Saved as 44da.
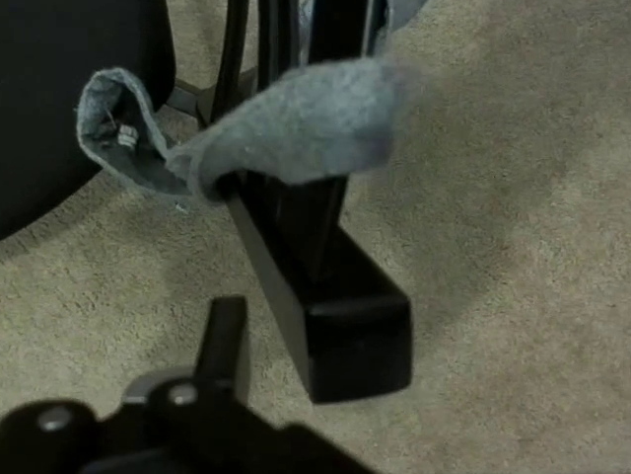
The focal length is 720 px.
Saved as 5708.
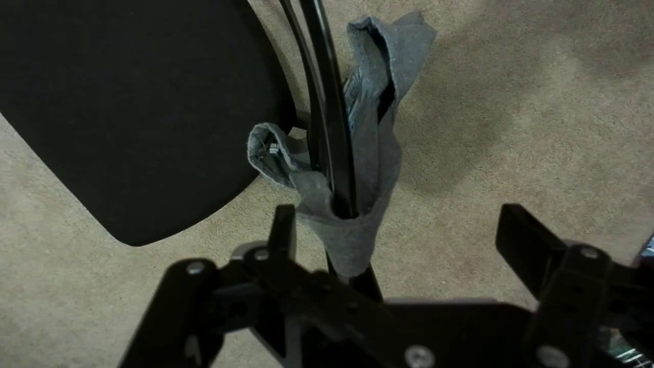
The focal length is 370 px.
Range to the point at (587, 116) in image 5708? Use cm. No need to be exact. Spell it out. Ninety-nine centimetres
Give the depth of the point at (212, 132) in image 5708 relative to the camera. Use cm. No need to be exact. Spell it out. Fifty-nine centimetres
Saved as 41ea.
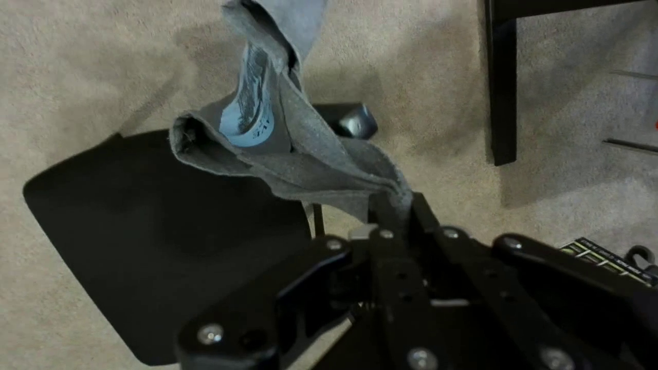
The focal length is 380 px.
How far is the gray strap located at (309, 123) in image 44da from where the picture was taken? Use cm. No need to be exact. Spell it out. Seventeen centimetres
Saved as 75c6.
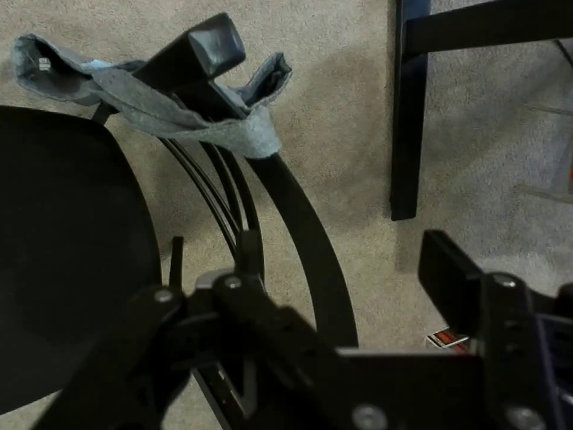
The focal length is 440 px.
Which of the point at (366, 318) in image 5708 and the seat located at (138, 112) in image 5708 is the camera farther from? The seat located at (138, 112) in image 5708
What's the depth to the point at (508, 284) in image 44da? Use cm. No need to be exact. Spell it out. One hundred fifteen centimetres
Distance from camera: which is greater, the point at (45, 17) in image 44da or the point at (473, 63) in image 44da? The point at (473, 63) in image 44da
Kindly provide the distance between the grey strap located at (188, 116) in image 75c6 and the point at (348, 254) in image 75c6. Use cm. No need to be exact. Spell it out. One hundred fourteen centimetres
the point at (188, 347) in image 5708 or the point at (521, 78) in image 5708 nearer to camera The point at (188, 347) in image 5708
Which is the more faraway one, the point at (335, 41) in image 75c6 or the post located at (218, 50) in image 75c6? The point at (335, 41) in image 75c6
